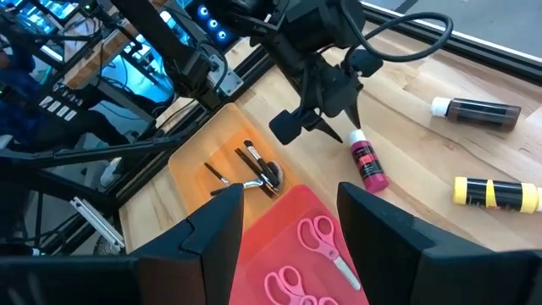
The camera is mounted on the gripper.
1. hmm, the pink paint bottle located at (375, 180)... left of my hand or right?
right
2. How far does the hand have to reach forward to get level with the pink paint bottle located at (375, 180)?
25.1 centimeters
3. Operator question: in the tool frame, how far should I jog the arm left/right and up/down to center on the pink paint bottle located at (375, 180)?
13.8 centimeters to the right; 11.9 centimeters down
